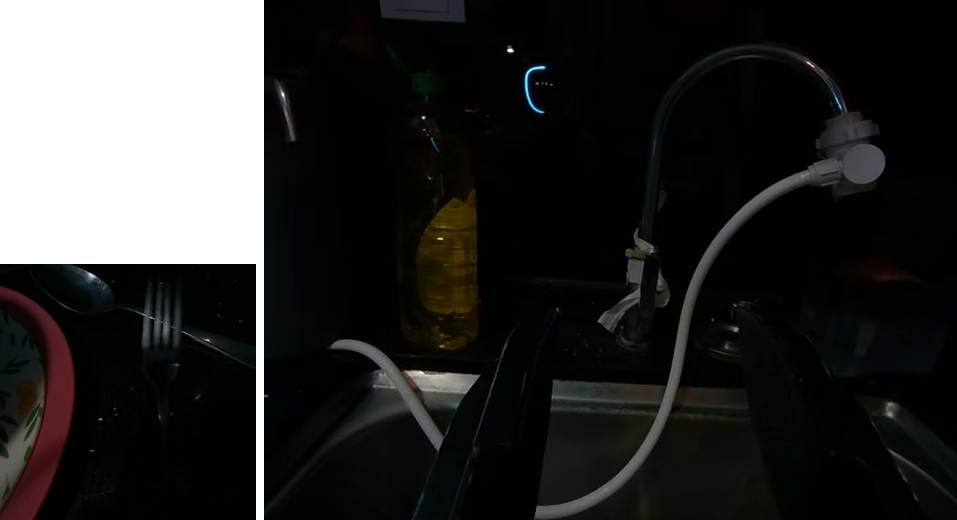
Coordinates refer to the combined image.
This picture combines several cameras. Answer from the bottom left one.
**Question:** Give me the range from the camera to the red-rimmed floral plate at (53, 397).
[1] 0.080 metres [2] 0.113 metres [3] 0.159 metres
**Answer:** [2]

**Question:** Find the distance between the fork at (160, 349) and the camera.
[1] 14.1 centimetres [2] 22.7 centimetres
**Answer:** [1]

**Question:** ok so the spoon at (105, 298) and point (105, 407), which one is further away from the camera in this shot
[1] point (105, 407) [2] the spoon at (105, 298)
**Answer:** [2]

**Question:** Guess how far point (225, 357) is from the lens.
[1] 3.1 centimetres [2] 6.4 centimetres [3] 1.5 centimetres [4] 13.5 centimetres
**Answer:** [4]

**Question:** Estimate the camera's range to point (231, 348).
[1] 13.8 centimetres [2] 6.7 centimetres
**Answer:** [1]

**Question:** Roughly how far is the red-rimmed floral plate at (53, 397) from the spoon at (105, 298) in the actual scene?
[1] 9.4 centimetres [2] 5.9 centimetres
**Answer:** [1]

